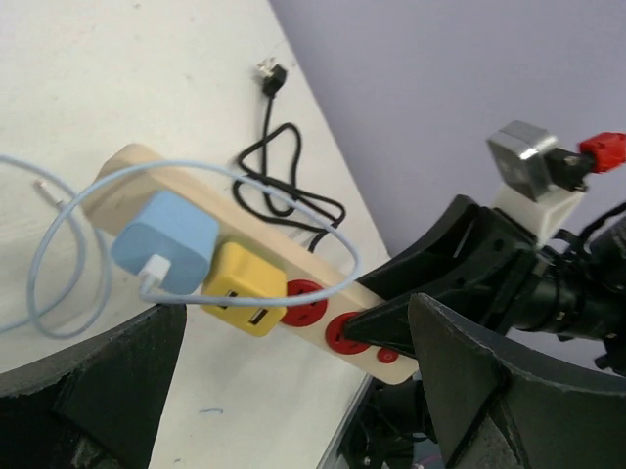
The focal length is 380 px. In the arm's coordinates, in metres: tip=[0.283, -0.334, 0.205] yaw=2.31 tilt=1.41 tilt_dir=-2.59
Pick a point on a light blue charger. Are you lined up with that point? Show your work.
Light blue charger: at (164, 237)
Where the gripper would land if it went straight down: (89, 358)
Gap right in the picture ≈ -0.039 m, ignoring height (the point only appears right of the landing spot because of the viewpoint)
Gap up in the picture ≈ 0.025 m
Picture right, in the arm's axes = (cos(yaw), sin(yaw)) = (cos(2.31), sin(2.31)) = (-0.674, 0.739)
Picture up, in the arm's axes = (-sin(yaw), cos(yaw)) = (-0.739, -0.674)
Move = gap right × picture right + gap up × picture up = -0.039 × (-0.674, 0.739) + 0.025 × (-0.739, -0.674) = (0.008, -0.046) m
Goal = tip + move = (0.283, -0.334) + (0.008, -0.046) = (0.291, -0.380) m
Distance to move = √(0.008² + (-0.046)²) = 0.047 m
Lined up (within 0.02 m)? 0.047 ≥ 0.02, so no
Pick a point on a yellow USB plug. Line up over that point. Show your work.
Yellow USB plug: at (245, 287)
Where the gripper would land if it went straight down: (89, 358)
Gap right in the picture ≈ 0.004 m
Gap up in the picture ≈ 0.016 m
Picture right, in the arm's axes = (cos(yaw), sin(yaw)) = (cos(2.31), sin(2.31)) = (-0.674, 0.739)
Picture up, in the arm's axes = (-sin(yaw), cos(yaw)) = (-0.739, -0.674)
Move = gap right × picture right + gap up × picture up = 0.004 × (-0.674, 0.739) + 0.016 × (-0.739, -0.674) = (-0.015, -0.008) m
Goal = tip + move = (0.283, -0.334) + (-0.015, -0.008) = (0.268, -0.342) m
Distance to move = √((-0.015)² + (-0.008)²) = 0.017 m
Lined up already (within 0.02 m)? 0.017 < 0.02, so yes
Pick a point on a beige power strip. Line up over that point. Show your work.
Beige power strip: at (181, 181)
Where the gripper would land if it went straight down: (89, 358)
Gap right in the picture ≈ -0.027 m, ignoring height (the point only appears right of the landing spot because of the viewpoint)
Gap up in the picture ≈ 0.070 m
Picture right, in the arm's axes = (cos(yaw), sin(yaw)) = (cos(2.31), sin(2.31)) = (-0.674, 0.739)
Picture up, in the arm's axes = (-sin(yaw), cos(yaw)) = (-0.739, -0.674)
Move = gap right × picture right + gap up × picture up = -0.027 × (-0.674, 0.739) + 0.070 × (-0.739, -0.674) = (-0.034, -0.067) m
Goal = tip + move = (0.283, -0.334) + (-0.034, -0.067) = (0.249, -0.401) m
Distance to move = √((-0.034)² + (-0.067)²) = 0.075 m
Lined up already (within 0.02 m)? 0.075 ≥ 0.02, so no
